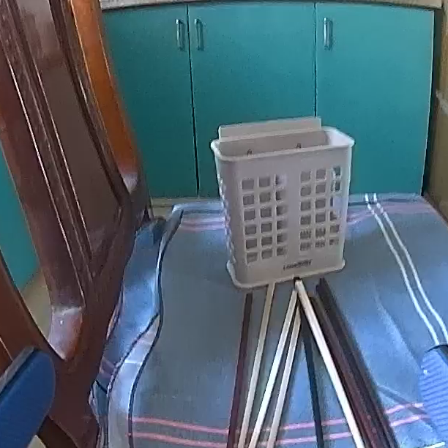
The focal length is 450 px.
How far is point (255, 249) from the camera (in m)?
0.51
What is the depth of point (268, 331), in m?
0.45
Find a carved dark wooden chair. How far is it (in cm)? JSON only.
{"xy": [14, 82], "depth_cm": 28.1}
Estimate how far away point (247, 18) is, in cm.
139.2
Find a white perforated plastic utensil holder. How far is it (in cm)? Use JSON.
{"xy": [284, 211], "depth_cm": 49.3}
